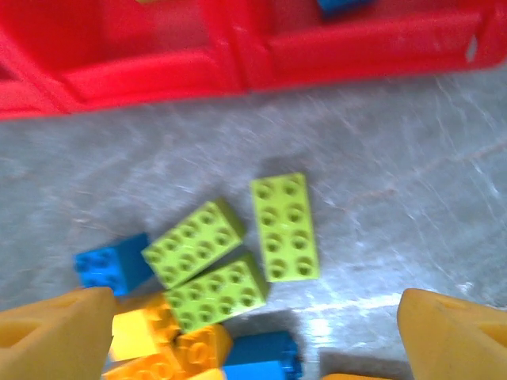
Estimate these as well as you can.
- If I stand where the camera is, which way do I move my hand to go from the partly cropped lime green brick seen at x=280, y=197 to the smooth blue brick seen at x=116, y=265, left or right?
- Left.
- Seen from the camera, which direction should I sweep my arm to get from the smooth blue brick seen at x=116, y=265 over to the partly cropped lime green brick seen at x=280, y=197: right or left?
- Right.
